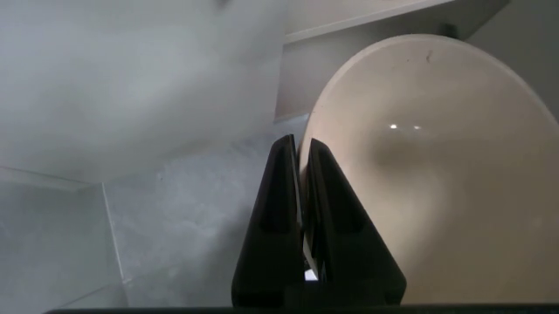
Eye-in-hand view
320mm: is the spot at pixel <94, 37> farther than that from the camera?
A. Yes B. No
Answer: B.
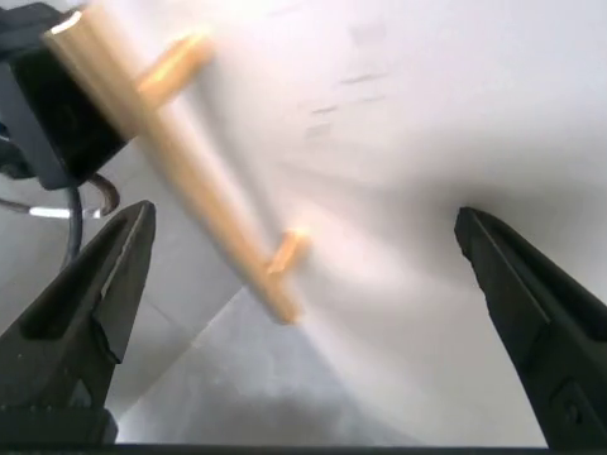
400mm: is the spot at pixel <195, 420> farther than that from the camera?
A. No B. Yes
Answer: B.
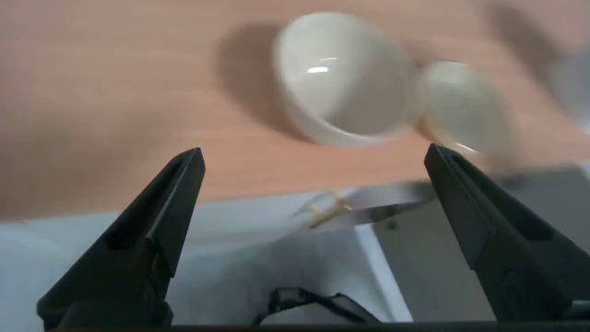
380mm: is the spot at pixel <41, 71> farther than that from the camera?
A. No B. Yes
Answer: A.
